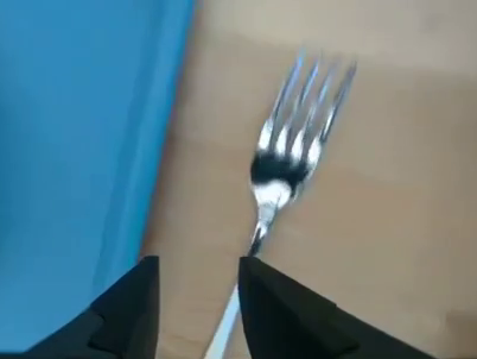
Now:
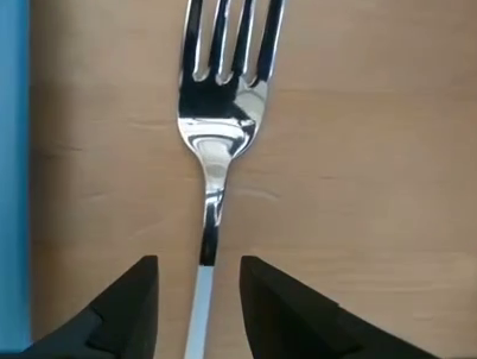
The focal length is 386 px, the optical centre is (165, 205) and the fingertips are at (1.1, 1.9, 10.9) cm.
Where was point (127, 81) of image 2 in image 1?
[221, 140]
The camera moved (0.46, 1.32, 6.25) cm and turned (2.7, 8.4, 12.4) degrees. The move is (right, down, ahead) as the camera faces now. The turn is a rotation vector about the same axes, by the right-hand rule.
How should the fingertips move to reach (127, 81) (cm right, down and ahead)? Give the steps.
In image 1: (221, 140)
Lens distortion: small
Corrected for the turn = (221, 140) rotated by (-2.7, -8.4, -12.4) degrees = (151, 155)
Shift in y = 155 − 81 = 74 px
Pixels from centre = 155 − 205 = -50 px
Depth = (focal length × move down − pixels from centre × move ahead) ÷ shift = (386 × 1.32 − (-50) × 6.25) ÷ 74 = (509.52 − (-312.5)) ÷ 74 = 822.02 ÷ 74 = 11.1 cm
Right of the camera = (x − centre x) × depth ÷ focal length = (127 − 165) × 11.1 ÷ 386 = -1.1 cm
Down from the camera = (y − centre y) × depth ÷ focal length = (81 − 205) × 11.1 ÷ 386 = -3.6 cm
From the fingertips = (right, down, depth) − fingertips = (-1.1, -3.6, 11.1) − (1.1, 1.9, 10.9) = (-2.2, -5.5, 0.2) cm
Would closing now pinch that exact spot? no
